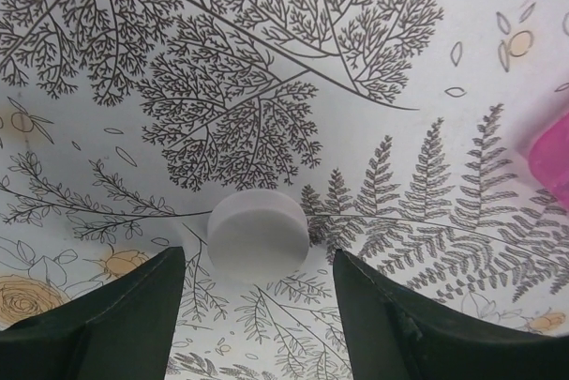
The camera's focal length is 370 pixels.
Q1. Are my finger tips less than 21 centimetres off from the pink pill organizer seen at 548,154? Return a boolean.
A1. true

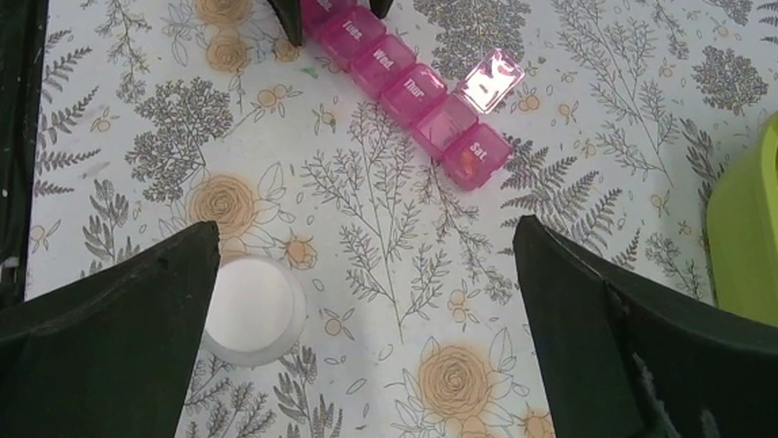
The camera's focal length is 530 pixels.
Q2. Are my finger tips less than 15 centimetres off from the white cap seen at 255,322? Return a boolean.
A2. true

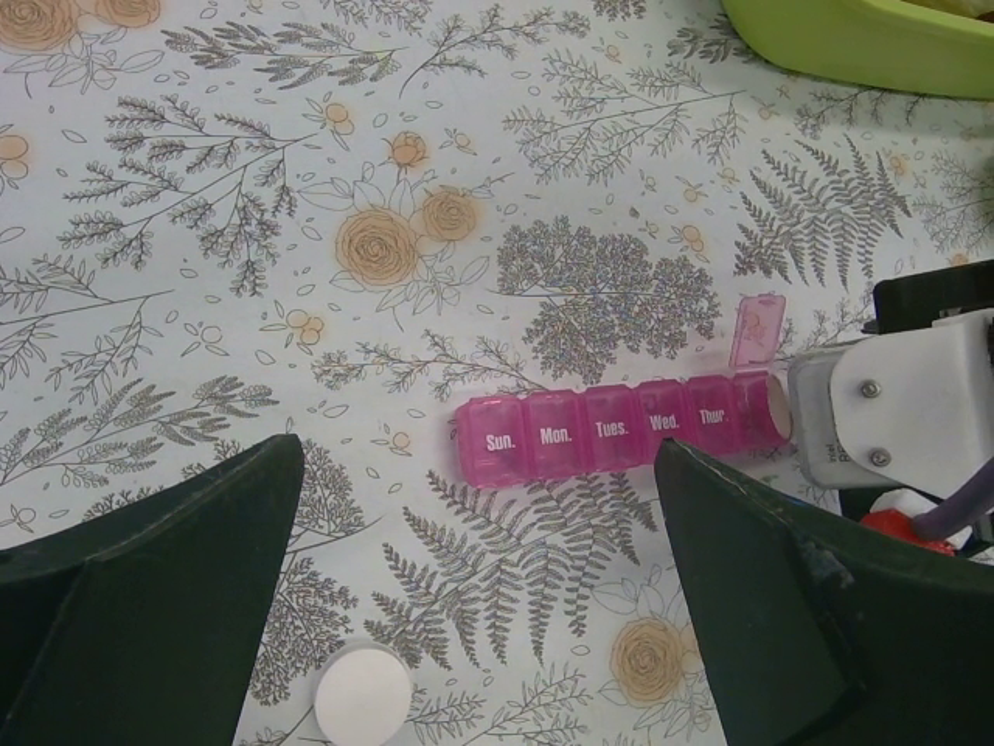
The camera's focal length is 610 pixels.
Q3. Are my finger tips less than 10 centimetres off from the white cap seen at 364,692? Return a boolean.
A3. false

